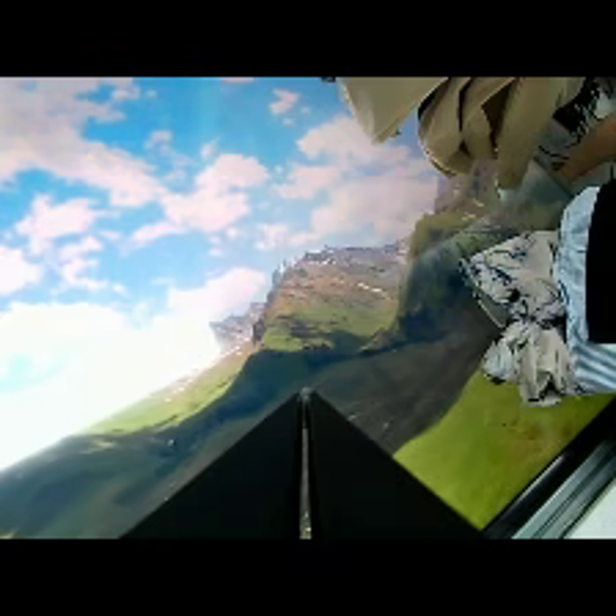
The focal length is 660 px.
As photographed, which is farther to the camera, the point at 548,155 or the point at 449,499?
the point at 548,155

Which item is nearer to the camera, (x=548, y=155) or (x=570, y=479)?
(x=570, y=479)

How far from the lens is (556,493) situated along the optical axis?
2.660ft

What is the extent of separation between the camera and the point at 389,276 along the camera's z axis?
920 millimetres

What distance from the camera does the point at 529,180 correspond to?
3.732 feet

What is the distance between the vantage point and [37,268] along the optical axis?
758mm

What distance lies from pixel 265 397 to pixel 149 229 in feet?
0.860

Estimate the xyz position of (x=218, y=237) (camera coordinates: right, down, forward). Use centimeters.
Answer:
(-9.1, -10.5, 86.5)

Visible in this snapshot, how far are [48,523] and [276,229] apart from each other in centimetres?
46.9

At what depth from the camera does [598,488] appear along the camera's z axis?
83.4 cm

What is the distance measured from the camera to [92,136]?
2.883 ft

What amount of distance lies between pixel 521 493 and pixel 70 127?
74.0 cm

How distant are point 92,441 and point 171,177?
15.06 inches

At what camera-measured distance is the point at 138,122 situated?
0.919m

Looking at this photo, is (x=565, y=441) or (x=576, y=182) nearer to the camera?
(x=565, y=441)

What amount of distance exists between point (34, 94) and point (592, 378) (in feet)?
2.684

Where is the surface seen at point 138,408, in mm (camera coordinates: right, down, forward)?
(-162, 98, 716)

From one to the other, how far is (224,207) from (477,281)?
1.239 ft

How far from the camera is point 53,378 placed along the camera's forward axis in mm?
701

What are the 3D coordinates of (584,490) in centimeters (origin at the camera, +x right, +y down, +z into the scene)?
(37.0, 21.6, 82.4)

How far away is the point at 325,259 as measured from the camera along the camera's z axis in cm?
90.1
